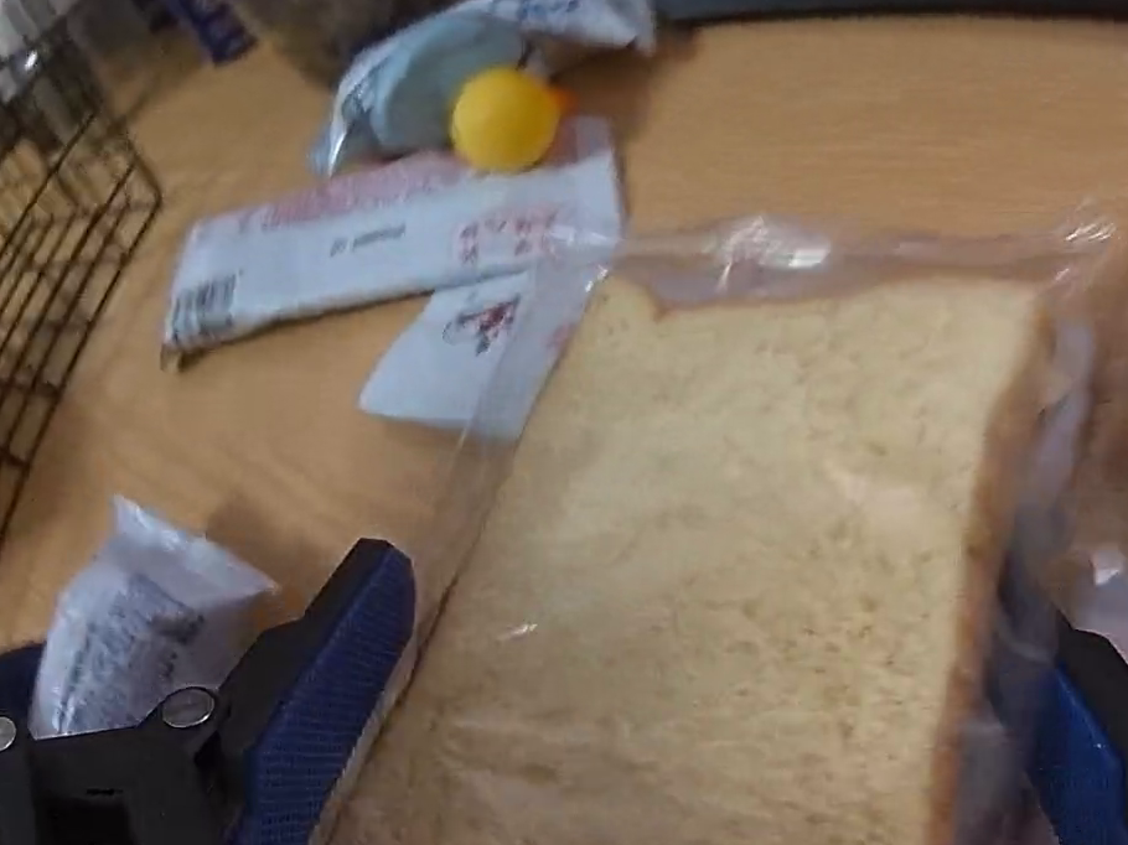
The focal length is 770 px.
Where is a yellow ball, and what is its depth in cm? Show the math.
Pixel: (506, 117)
Endpoints: (484, 170), (523, 72)
Apparent span = √((523 - 484)² + (170 - 72)²) = 105 px
Actual span ≈ 2.7 cm
Distance from the camera = focal length × actual span / apparent span = 770 × 2.7 / 105 = 19.8 cm
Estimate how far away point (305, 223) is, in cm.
19.4
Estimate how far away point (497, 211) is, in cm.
18.7
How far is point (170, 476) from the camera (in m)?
0.17
